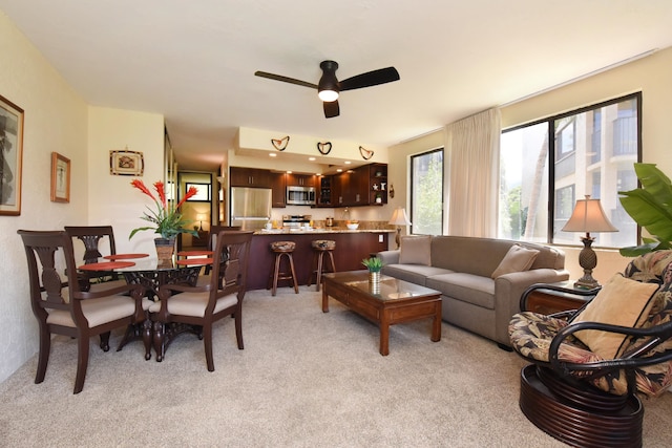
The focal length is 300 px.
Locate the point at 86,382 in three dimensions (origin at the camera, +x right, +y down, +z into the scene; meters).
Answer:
(-1.73, 1.10, 2.05)

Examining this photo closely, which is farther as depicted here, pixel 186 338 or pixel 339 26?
pixel 186 338

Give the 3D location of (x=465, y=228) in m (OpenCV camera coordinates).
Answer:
(1.88, 0.06, 4.27)

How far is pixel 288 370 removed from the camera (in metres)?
2.23

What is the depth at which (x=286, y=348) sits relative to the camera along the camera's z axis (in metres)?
2.61

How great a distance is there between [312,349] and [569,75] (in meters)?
3.68

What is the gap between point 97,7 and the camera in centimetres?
204

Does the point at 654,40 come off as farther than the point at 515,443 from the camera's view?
Yes

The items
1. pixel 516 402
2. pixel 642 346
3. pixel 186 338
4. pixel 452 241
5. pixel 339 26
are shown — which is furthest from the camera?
pixel 452 241

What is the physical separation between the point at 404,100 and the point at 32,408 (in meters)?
4.18

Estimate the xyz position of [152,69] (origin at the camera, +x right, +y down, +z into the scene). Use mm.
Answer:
(-1797, -1514, 2895)

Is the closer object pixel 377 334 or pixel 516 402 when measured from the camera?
pixel 516 402

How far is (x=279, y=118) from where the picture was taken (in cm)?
428

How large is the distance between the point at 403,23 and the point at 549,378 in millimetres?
2517

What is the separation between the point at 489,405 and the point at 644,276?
120 cm

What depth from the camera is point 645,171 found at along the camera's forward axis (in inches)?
73.2

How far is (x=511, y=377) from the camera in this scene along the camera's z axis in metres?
2.15

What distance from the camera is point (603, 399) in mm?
1497

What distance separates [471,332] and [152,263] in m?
3.12

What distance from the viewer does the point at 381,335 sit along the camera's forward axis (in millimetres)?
2504

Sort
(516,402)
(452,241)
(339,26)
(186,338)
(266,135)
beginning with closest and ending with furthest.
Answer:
(516,402) < (339,26) < (186,338) < (452,241) < (266,135)

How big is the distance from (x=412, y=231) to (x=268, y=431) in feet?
15.0

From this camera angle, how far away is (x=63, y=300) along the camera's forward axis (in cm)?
200
